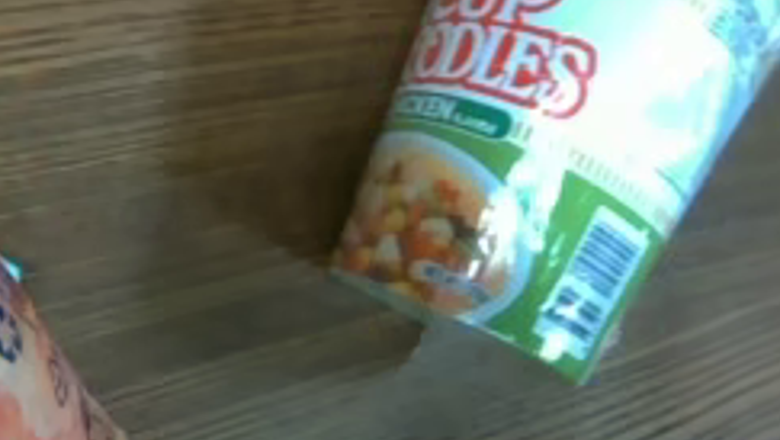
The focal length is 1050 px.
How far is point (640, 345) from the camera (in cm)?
34.8
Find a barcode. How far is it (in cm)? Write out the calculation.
Location: (576, 316)
Endpoints: (560, 346), (628, 222)
Apparent size = sqrt((628 - 560)**2 + (346 - 222)**2) = 141 px
Real size ~ 3.2 cm
Depth = focal length * real size / apparent size = 1050 * 3.2 / 141 = 23.8 cm
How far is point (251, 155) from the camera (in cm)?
27.6
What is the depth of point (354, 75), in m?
0.291
